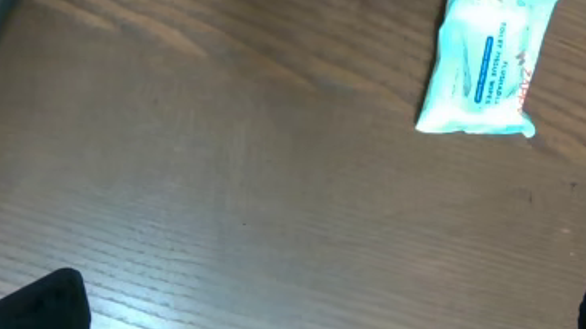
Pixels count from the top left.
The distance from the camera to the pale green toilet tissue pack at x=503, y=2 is 14.4 in.
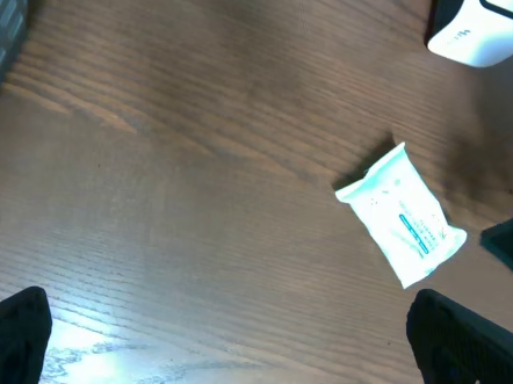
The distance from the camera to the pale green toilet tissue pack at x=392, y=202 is 15.1 in.
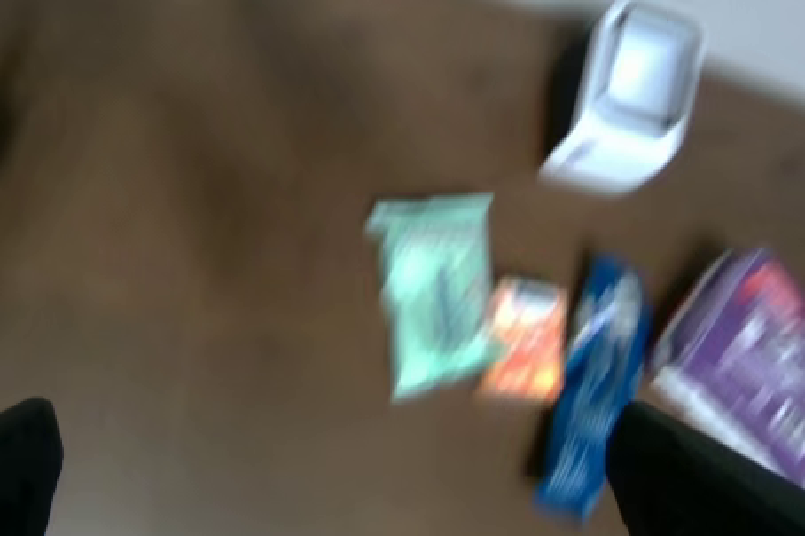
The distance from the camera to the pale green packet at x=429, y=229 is 17.1 in.
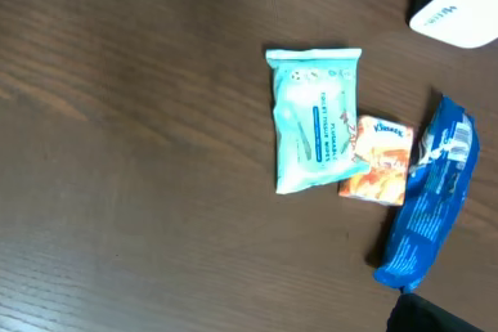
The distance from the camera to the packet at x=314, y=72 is 14.5 in.
